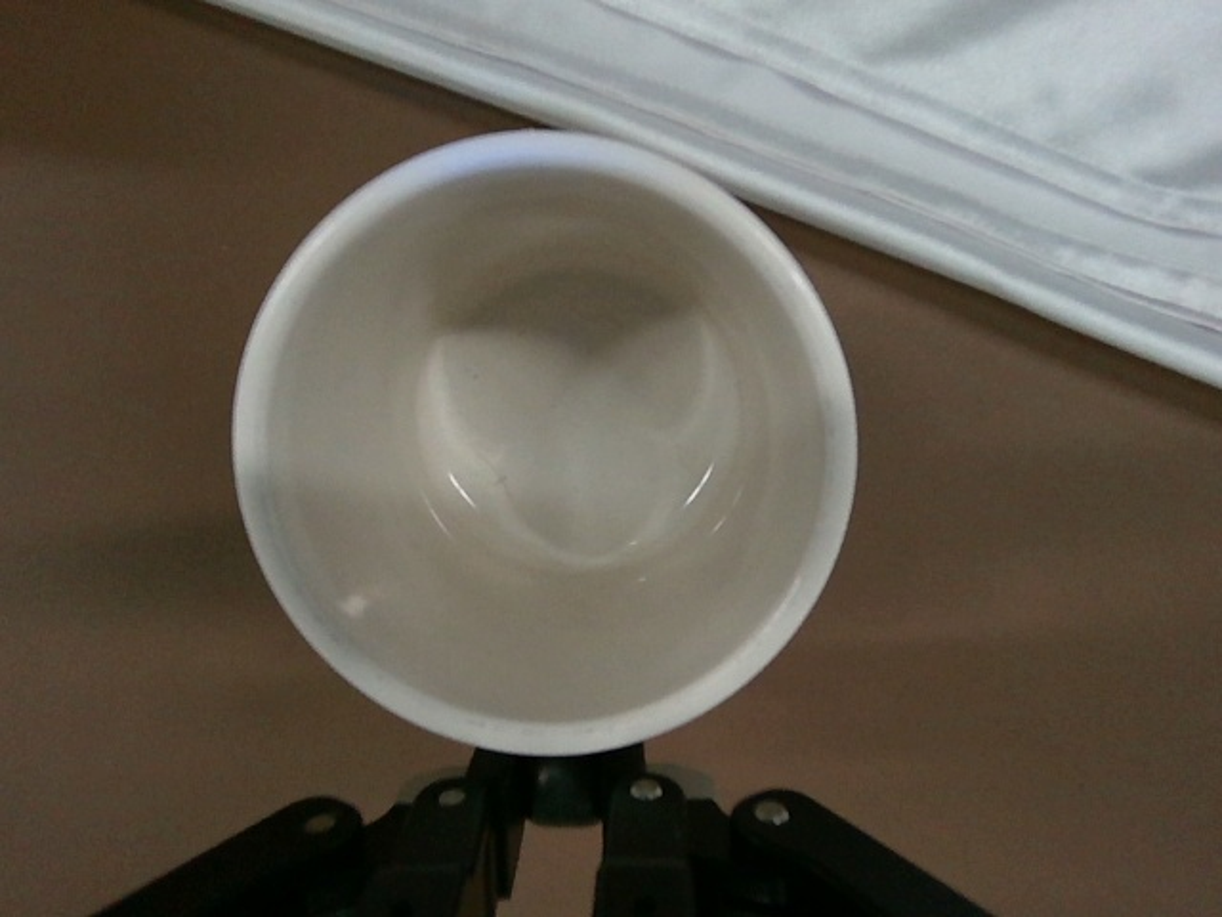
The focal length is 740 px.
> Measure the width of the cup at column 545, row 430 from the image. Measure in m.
The true width of the cup at column 545, row 430 is 0.099 meters.
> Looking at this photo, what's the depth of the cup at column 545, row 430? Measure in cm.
The distance between the lens and the cup at column 545, row 430 is 18.6 centimeters.
